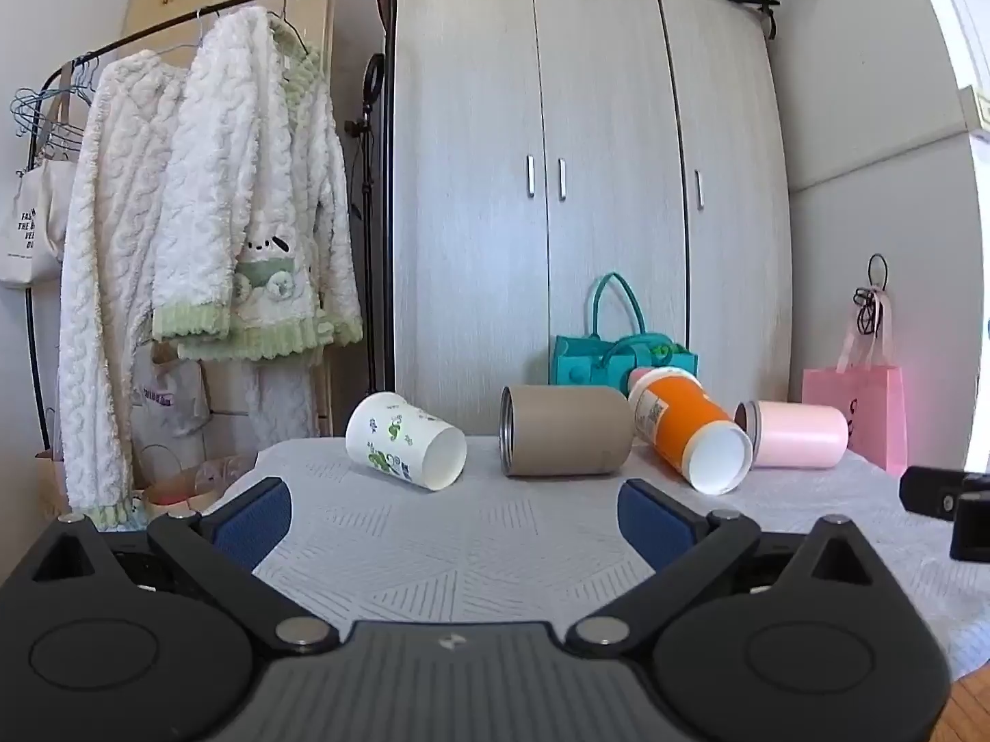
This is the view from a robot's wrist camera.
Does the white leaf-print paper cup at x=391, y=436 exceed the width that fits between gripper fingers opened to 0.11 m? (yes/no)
No
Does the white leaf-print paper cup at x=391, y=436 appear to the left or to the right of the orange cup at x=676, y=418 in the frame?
left
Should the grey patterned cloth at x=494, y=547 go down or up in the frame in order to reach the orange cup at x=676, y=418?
up
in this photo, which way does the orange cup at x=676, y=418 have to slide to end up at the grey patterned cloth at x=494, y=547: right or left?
left
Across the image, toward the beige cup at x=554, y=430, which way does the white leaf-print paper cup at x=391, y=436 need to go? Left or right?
right
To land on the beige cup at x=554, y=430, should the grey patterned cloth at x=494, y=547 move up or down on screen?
up
